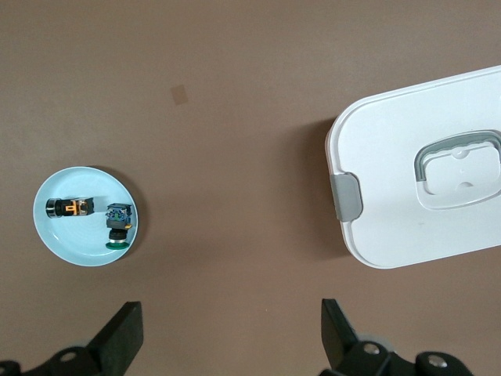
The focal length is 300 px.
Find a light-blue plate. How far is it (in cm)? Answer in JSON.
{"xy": [77, 239], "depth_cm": 56.1}
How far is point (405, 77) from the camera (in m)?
0.518
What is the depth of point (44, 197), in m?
0.535
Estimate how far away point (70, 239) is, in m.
0.560
